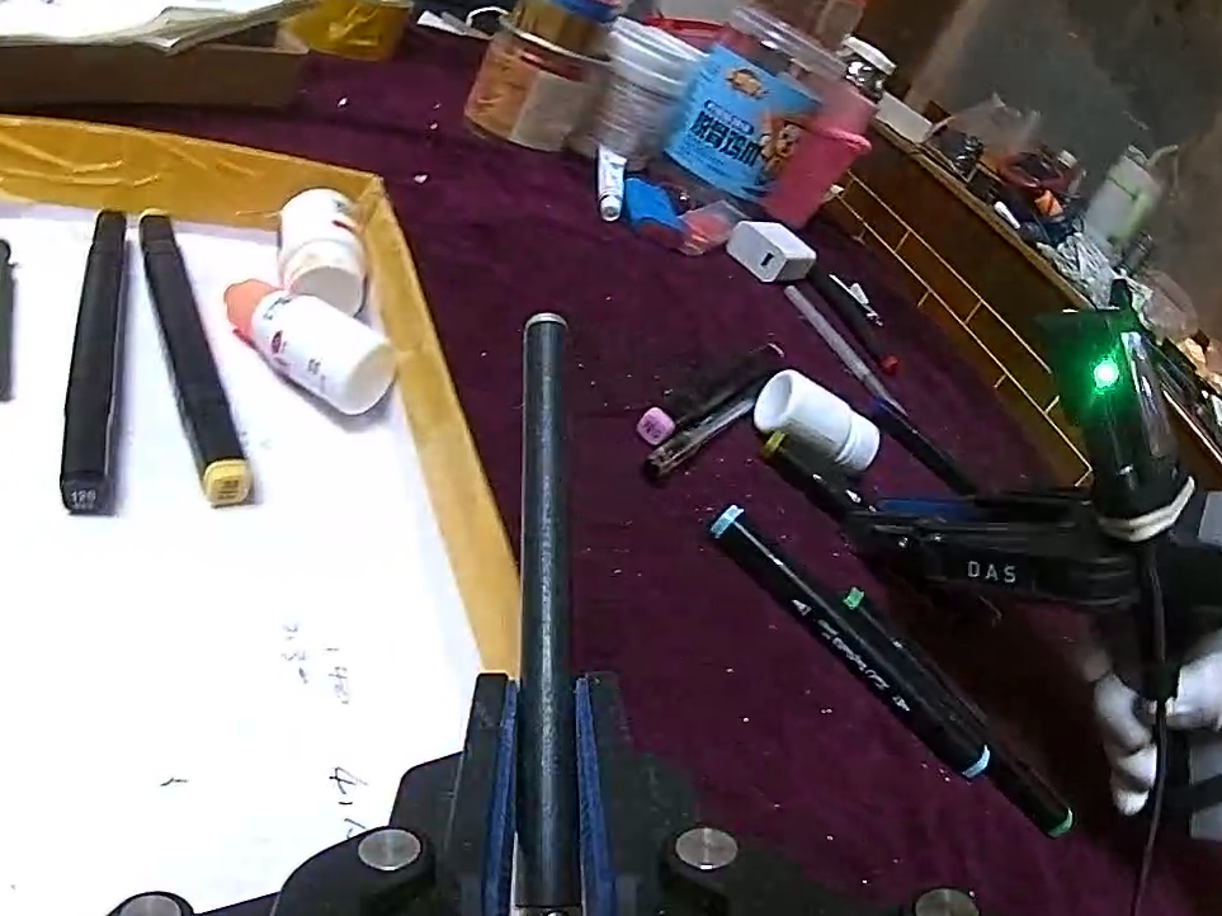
> If a lamp at the camera lit two equally pale objects, which would get less light, the small white bottle seen at <302, 335> or the tape roll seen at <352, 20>?
the tape roll
> Would the small white bottle seen at <302, 335> need a longer hook than the tape roll to pull it in to the camera?
no
